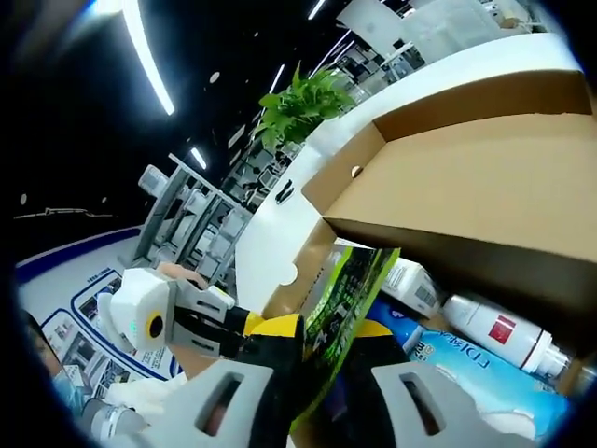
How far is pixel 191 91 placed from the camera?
2.051 metres

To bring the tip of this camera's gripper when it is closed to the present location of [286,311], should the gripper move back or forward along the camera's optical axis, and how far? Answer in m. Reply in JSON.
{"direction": "forward", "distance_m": 0.111}

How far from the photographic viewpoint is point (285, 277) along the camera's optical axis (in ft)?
1.473

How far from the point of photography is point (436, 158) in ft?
0.473

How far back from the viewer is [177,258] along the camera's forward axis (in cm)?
203.7

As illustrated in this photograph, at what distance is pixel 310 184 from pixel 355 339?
0.218 meters

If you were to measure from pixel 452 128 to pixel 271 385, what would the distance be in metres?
0.251

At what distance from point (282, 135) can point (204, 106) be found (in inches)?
133.95

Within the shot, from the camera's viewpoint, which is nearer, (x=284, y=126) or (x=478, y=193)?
(x=478, y=193)

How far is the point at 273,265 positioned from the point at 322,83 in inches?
23.72

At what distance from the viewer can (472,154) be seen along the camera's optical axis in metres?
0.105

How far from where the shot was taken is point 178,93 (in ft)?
5.944

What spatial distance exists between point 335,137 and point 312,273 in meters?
0.557

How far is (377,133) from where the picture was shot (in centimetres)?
27.1

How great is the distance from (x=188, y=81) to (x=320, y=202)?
313.7 cm

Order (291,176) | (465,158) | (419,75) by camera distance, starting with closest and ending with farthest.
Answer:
(465,158), (419,75), (291,176)

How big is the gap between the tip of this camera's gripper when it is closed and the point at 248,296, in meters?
0.541

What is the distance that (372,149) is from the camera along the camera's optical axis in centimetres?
27.9

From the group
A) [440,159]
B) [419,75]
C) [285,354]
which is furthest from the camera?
[419,75]

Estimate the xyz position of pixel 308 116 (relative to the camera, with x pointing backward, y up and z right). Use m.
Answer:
(-0.558, 0.360, -0.014)

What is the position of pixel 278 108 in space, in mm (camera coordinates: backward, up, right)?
(-562, 400, -115)

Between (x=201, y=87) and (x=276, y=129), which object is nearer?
(x=276, y=129)

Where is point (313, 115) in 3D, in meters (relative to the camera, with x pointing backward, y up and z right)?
(-0.554, 0.361, 0.004)

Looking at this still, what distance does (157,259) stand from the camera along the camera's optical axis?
1.967m

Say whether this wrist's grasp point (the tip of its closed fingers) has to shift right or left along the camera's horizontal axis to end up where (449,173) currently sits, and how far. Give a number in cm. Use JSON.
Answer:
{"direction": "right", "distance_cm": 9.2}

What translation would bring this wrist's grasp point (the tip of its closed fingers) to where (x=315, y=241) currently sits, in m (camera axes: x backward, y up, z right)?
(-0.125, 0.038, -0.007)
